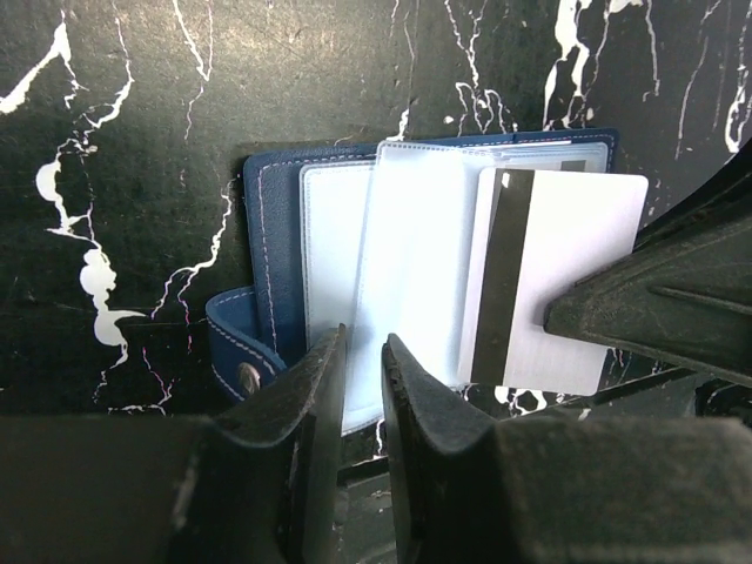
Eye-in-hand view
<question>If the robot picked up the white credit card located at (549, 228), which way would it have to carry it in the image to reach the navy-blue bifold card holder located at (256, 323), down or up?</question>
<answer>down</answer>
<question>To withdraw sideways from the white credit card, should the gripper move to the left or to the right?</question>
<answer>left</answer>
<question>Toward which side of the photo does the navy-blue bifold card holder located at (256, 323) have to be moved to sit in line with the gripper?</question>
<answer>right</answer>
